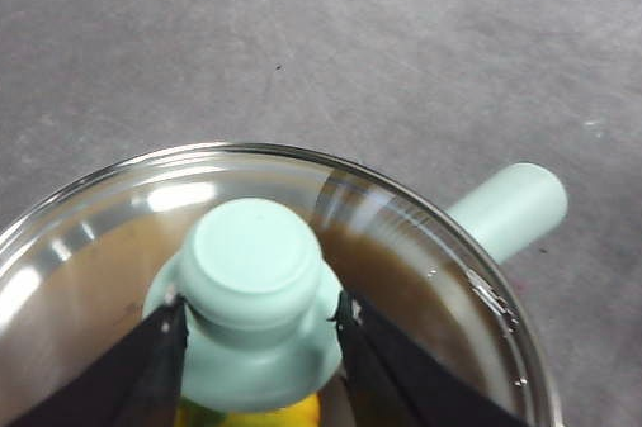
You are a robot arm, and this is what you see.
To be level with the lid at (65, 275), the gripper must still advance 4.9 centimetres.
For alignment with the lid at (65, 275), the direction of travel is left.
